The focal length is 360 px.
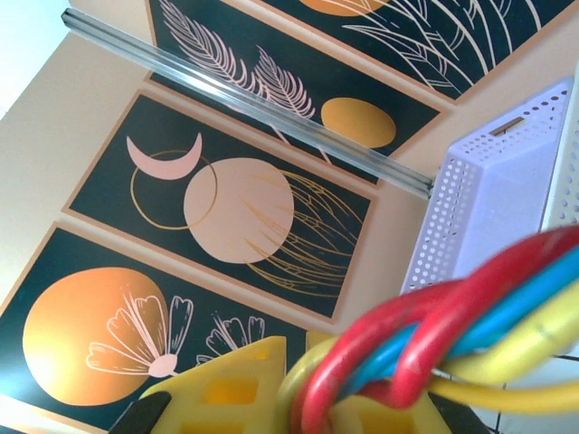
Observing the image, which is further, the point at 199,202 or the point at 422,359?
the point at 199,202

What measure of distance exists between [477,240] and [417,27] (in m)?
0.357

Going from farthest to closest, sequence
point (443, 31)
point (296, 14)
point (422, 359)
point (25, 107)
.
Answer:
1. point (25, 107)
2. point (296, 14)
3. point (443, 31)
4. point (422, 359)

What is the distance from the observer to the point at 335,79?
71.1cm

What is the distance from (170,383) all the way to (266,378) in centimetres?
1.8

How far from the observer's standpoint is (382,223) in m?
0.888

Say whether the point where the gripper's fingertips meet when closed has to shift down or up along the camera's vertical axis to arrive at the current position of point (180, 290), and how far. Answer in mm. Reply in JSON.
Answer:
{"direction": "down", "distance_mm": 112}

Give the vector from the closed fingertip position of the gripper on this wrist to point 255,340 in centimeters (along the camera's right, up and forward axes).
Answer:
(-7.4, -22.0, 66.5)

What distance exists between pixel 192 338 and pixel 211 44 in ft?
2.020

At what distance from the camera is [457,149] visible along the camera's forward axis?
0.656 meters

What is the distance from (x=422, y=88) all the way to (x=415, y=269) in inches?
13.08

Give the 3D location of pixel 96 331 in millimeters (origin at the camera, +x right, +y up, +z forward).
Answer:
(-377, -216, 693)

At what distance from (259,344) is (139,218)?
74.8 cm

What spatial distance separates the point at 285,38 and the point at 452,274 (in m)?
0.527

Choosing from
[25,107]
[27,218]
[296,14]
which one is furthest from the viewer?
[25,107]

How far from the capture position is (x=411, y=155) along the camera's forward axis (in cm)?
85.1

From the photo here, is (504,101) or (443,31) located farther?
(504,101)

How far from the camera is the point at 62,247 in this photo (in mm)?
714

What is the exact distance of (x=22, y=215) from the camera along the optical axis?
0.710 m

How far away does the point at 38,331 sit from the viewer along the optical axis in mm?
670

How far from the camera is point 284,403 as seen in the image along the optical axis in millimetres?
62

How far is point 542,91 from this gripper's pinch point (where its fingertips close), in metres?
0.543

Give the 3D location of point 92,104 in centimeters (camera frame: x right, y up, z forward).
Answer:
(-44.0, 26.1, 79.3)

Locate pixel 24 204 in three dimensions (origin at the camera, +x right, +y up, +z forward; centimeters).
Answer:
(-53.5, 3.2, 71.6)

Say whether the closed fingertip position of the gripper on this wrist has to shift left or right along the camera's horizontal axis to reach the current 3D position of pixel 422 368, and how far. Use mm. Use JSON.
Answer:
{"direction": "right", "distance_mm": 18}

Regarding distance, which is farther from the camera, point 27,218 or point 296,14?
point 27,218

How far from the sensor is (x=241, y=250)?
0.796m
